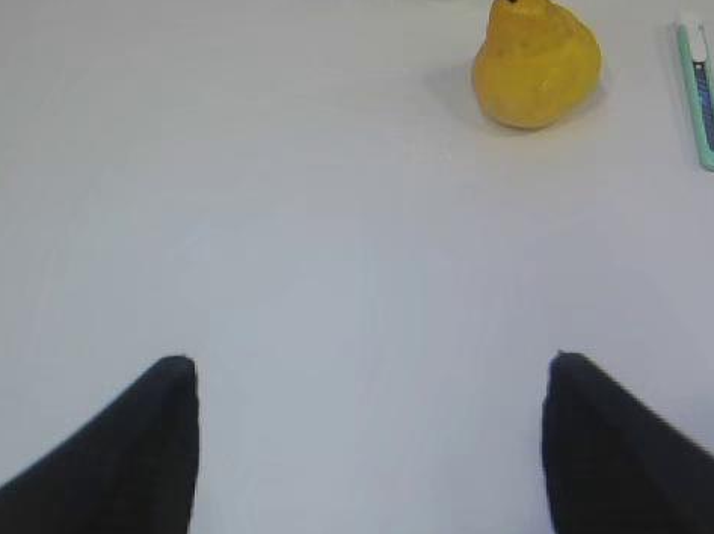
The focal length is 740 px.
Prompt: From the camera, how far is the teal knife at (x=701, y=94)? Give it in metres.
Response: Approximately 0.450 metres.

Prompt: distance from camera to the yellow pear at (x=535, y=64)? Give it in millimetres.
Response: Approximately 414 millimetres.

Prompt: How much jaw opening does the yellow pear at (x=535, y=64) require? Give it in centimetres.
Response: Approximately 7.2 centimetres.

